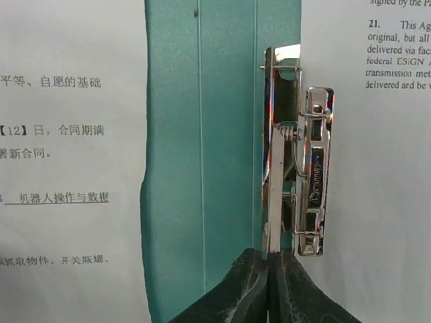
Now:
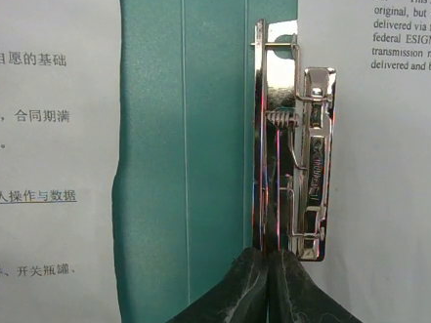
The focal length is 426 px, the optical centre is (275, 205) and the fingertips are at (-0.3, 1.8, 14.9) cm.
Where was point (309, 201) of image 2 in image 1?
[309, 204]
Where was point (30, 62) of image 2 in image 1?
[71, 85]
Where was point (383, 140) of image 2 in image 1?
[375, 148]
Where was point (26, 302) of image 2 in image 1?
[68, 287]
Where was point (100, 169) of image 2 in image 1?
[129, 174]
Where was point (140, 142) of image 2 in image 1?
[163, 150]
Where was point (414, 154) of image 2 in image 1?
[403, 161]
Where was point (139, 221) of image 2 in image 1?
[163, 218]
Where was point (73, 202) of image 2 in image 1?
[107, 203]
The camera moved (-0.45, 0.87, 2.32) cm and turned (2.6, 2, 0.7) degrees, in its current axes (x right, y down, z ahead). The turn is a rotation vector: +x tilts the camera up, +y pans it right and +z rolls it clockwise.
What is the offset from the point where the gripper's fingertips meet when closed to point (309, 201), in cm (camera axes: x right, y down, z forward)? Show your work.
Same point in image 1: (309, 204)
Lens distortion: small
With the camera's turn undone = (309, 204) rotated by (-2.6, -2, -0.7) degrees = (294, 223)
Disparity in y = 223 − 201 = 22 px
Pixels from centre = 223 − 205 = 18 px
Depth = (focal length × move down − pixels from centre × move ahead) / disparity = (426 × 0.87 − 18 × 2.32) / 22 = (370.62 − 41.76) / 22 = 328.86 / 22 = 14.9 cm
Right of the camera = (x − centre x) × depth / focal length = (309 − 275) × 14.9 / 426 = 1.2 cm
Down from the camera = (y − centre y) × depth / focal length = (201 − 205) × 14.9 / 426 = -0.1 cm
Offset = (right, down, depth) − fingertips = (1.2, -0.1, 14.9) − (-0.3, 1.8, 14.9) = (1.5, -1.9, 0.0) cm
Between the fingers? no
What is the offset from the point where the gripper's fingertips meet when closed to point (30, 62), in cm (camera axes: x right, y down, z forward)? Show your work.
Same point in image 1: (71, 85)
Lens distortion: small
With the camera's turn undone = (71, 85) rotated by (-2.6, -2, -0.7) degrees = (54, 106)
Disparity in y = 106 − 62 = 44 px
Pixels from centre = 106 − 205 = -99 px
Depth = (focal length × move down − pixels from centre × move ahead) / disparity = (426 × 0.87 − (-99) × 2.32) / 44 = (370.62 − (-229.68)) / 44 = 600.3 / 44 = 13.6 cm
Right of the camera ≈ -7.9 cm
Down from the camera ≈ -4.7 cm
Offset = (right, down, depth) − fingertips = (-7.9, -4.7, 13.6) − (-0.3, 1.8, 14.9) = (-7.6, -6.5, -1.3) cm
Between the fingers? no
